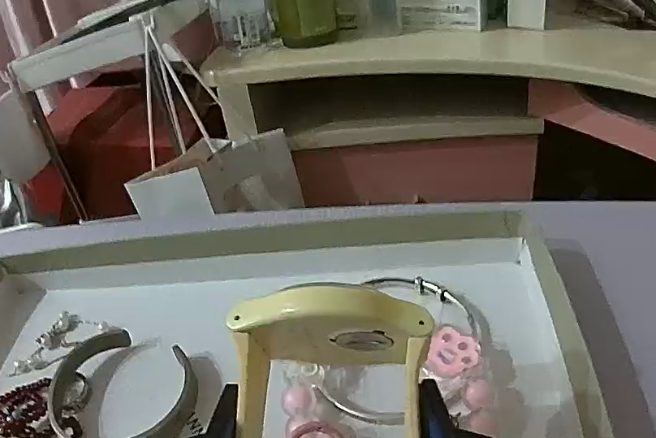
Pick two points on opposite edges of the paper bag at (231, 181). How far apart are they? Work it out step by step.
Physical size ≈ 19.6 cm
Opposite edges: (133, 202), (294, 168)
Size in pixels = √((294 - 133)² + (202 - 168)²) = 165 px
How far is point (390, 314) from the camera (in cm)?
10.8
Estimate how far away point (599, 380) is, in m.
0.174
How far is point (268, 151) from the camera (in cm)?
56.1
